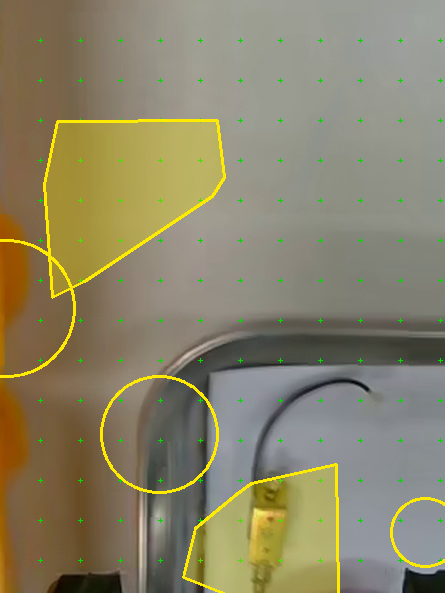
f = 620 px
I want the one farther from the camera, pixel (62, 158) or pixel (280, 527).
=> Pixel (280, 527)
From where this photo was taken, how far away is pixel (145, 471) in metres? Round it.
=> About 0.22 m
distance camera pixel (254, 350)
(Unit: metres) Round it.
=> About 0.20 m
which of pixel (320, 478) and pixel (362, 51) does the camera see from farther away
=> Pixel (320, 478)
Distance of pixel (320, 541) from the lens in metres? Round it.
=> About 0.26 m
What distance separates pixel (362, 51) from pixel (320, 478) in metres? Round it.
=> About 0.17 m
